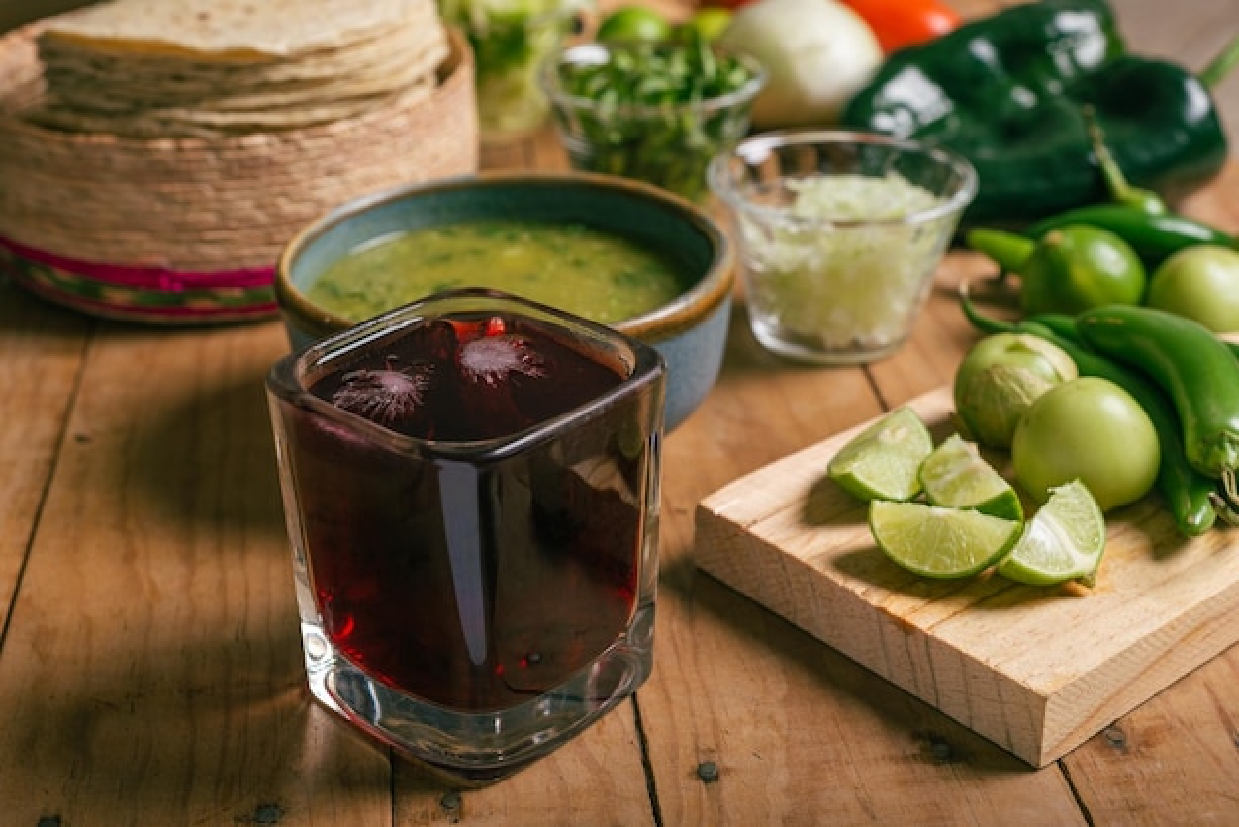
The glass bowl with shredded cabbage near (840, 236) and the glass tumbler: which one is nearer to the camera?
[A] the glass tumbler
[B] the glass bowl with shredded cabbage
[A]
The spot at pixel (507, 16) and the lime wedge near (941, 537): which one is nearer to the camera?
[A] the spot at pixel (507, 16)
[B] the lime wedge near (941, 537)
[B]
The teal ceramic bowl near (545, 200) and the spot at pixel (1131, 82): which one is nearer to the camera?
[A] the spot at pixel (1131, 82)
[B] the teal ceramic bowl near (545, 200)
[B]
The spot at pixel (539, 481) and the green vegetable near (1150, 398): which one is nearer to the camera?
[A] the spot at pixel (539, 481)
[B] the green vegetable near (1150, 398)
[A]
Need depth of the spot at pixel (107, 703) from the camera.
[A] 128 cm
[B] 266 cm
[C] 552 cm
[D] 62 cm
[D]
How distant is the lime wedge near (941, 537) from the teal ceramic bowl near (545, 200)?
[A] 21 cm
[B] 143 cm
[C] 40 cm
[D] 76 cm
[A]
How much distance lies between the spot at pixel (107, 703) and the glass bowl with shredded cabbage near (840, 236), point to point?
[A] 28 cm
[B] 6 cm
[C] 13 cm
[A]
